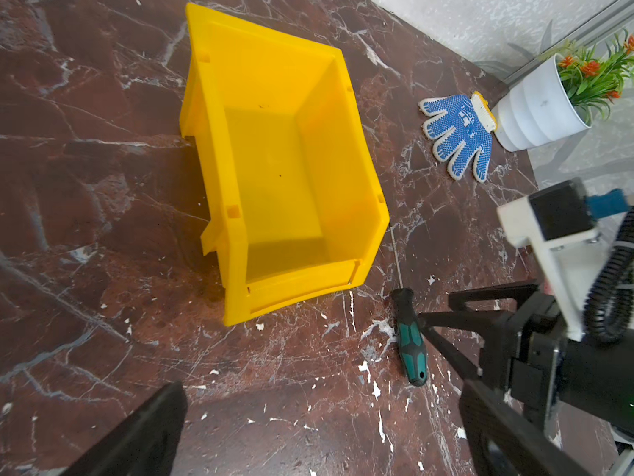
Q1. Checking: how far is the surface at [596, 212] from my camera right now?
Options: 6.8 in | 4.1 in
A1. 6.8 in

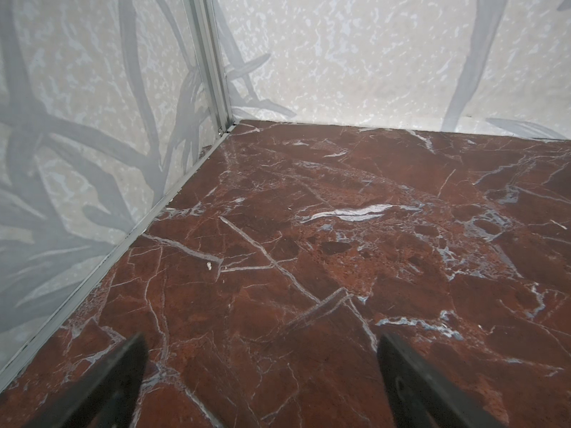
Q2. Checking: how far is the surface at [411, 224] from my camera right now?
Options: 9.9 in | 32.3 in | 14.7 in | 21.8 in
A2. 9.9 in

